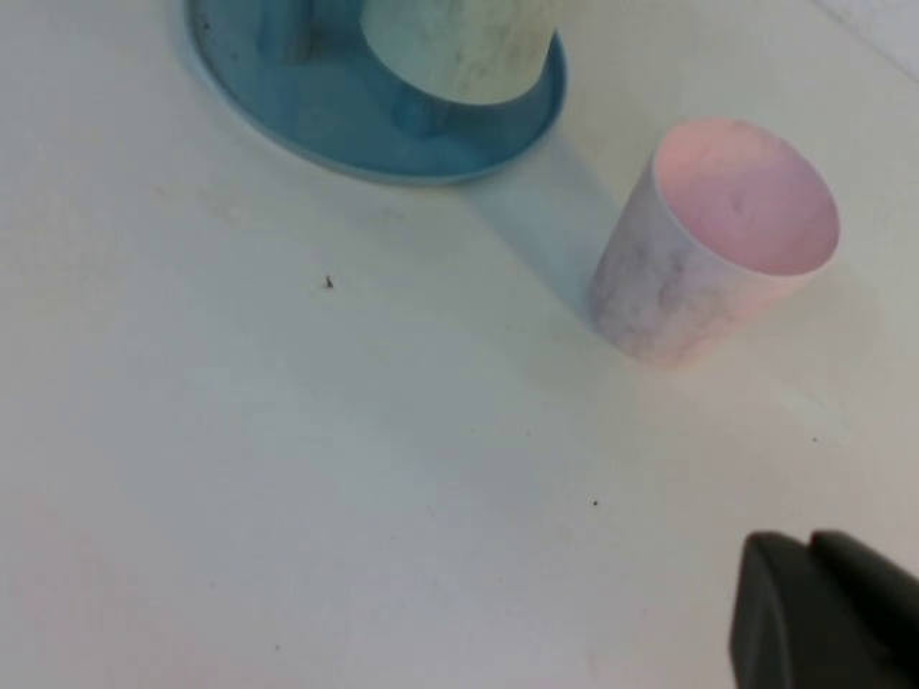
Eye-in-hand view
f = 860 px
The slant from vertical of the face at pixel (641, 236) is 6 degrees.
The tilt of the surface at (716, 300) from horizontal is 81 degrees.
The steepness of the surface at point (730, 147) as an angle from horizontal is 79 degrees.
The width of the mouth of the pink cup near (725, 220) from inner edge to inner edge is 75 millimeters.
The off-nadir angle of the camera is 36 degrees.
